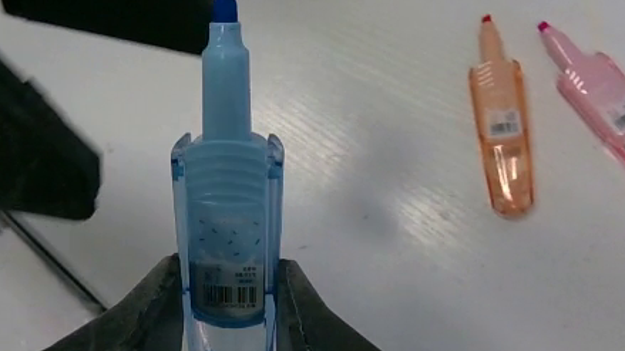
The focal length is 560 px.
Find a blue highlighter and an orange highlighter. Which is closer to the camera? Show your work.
Blue highlighter: pixel (227, 249), depth ≈ 13.3 cm
Orange highlighter: pixel (499, 135), depth ≈ 29.0 cm
Compare the depths: 13.3 < 29.0
Closer to the camera: blue highlighter
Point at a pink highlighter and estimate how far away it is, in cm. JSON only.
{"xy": [617, 120], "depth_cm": 27.0}
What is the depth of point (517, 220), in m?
0.290
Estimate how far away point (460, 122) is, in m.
0.311
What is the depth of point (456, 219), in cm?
30.2
